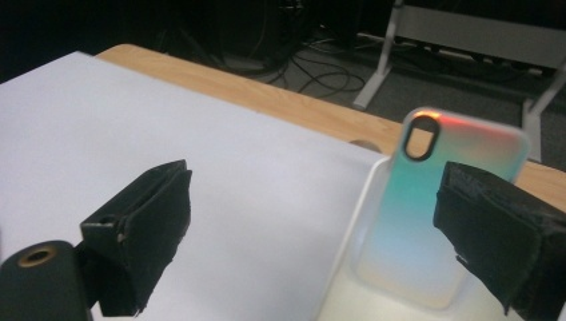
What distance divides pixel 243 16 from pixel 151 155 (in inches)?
52.65

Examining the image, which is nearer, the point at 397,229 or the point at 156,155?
the point at 397,229

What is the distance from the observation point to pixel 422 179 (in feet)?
0.67

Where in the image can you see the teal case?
(429, 201)

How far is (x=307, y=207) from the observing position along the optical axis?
296mm

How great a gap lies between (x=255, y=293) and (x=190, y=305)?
0.05m

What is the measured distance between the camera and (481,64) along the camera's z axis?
5.821 ft

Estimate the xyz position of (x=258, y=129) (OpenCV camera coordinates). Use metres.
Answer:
(-0.032, -0.041, 0.384)

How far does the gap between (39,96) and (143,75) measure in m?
0.15

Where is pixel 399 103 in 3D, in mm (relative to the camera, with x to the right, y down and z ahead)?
(611, -293, 1506)

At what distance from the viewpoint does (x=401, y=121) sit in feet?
4.62

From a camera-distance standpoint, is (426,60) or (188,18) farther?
(426,60)

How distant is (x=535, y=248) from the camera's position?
0.199ft

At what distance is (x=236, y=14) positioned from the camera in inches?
57.61

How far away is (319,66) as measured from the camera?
1.77 m

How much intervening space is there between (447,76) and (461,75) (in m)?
0.08

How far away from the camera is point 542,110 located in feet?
4.36

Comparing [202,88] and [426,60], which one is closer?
[202,88]
